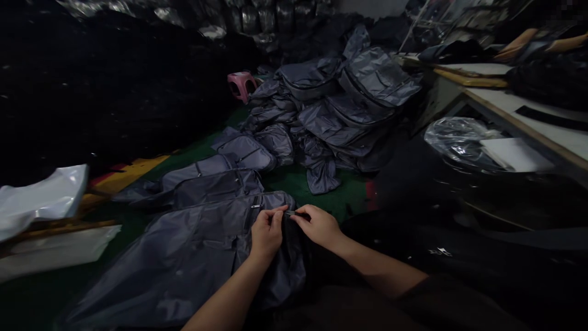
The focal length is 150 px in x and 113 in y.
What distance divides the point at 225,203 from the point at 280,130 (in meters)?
0.89

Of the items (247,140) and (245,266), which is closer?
(245,266)

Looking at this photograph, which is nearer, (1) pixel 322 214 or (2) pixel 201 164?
(1) pixel 322 214

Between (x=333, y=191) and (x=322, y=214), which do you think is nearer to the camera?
(x=322, y=214)

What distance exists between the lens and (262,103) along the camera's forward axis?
4.770ft

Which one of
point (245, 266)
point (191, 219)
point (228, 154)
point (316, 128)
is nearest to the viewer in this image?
point (245, 266)

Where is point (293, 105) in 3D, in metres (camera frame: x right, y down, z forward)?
(-0.035, -0.668, 1.182)

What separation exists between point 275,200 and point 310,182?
723mm

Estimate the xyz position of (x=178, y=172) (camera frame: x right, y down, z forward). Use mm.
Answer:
(-851, 50, 1029)

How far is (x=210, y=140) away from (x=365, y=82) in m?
1.38

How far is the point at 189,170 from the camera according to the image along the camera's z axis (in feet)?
3.38

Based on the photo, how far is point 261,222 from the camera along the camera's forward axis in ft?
1.00

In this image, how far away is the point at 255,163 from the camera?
109.2 cm

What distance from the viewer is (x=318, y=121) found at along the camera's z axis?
3.281ft

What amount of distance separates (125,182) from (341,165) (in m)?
1.72

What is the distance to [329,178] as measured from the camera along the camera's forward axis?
1.12 m

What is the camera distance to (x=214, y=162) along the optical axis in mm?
1061

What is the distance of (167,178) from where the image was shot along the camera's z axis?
1023 millimetres

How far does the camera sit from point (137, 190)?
103.2 centimetres

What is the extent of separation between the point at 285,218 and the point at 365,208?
810 millimetres

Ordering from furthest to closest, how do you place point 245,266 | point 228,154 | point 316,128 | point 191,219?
point 228,154 > point 316,128 > point 191,219 > point 245,266

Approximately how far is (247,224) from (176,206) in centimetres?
69.6

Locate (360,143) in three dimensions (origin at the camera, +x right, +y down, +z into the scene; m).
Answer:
(0.457, -0.234, 1.057)
